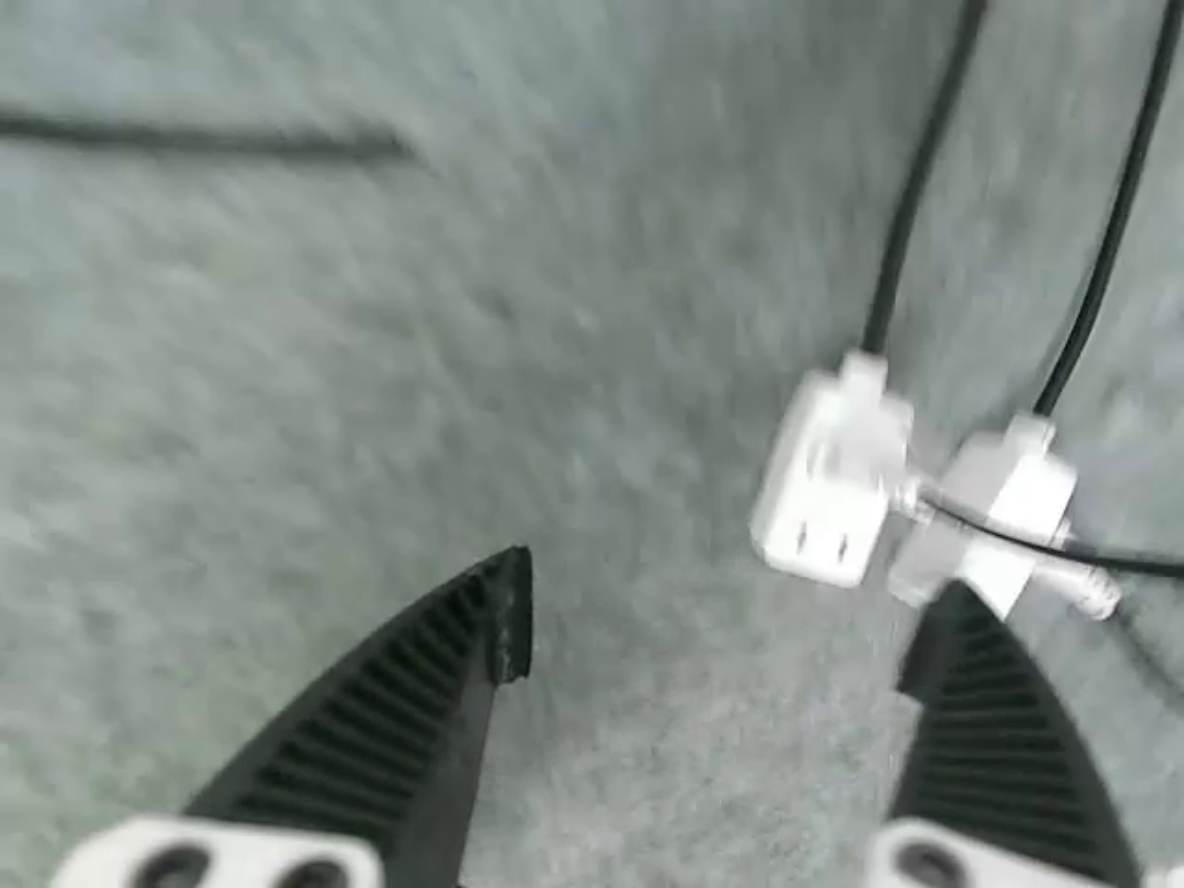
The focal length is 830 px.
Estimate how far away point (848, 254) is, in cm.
22.6
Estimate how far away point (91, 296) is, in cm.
21.5
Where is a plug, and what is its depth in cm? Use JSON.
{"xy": [840, 448], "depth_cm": 22.6}
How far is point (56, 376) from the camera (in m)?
0.220
